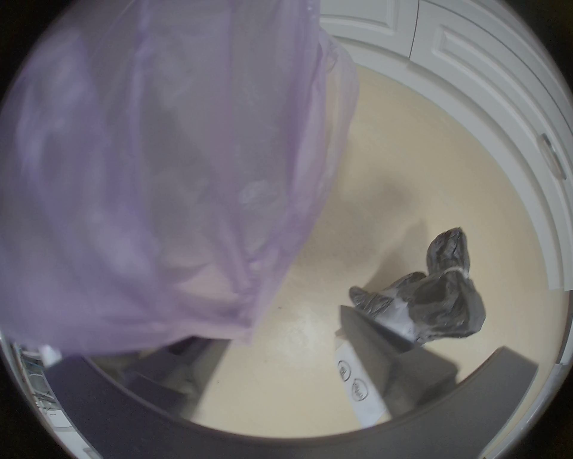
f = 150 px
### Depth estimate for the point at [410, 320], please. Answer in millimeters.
105 millimetres

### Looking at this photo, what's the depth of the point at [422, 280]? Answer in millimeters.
102 millimetres

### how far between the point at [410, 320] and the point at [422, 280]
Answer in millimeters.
40 millimetres

